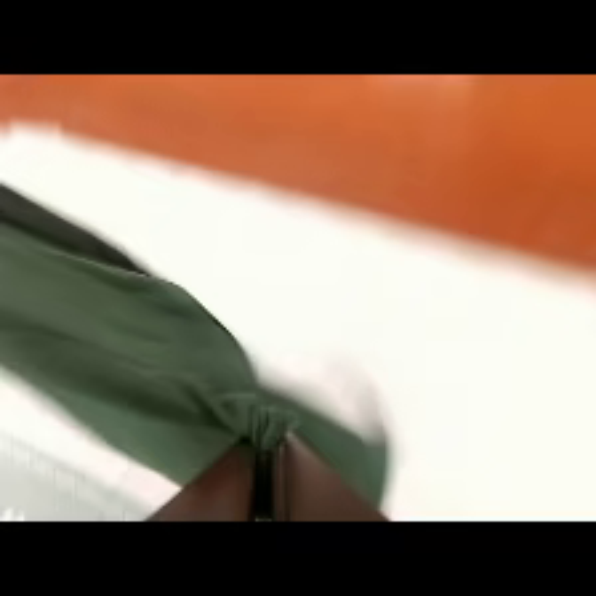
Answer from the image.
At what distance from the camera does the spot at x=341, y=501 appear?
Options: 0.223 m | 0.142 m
0.142 m
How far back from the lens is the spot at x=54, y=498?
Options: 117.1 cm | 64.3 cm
64.3 cm
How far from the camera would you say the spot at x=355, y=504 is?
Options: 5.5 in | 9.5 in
5.5 in
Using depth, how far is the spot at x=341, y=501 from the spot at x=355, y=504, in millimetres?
3 mm
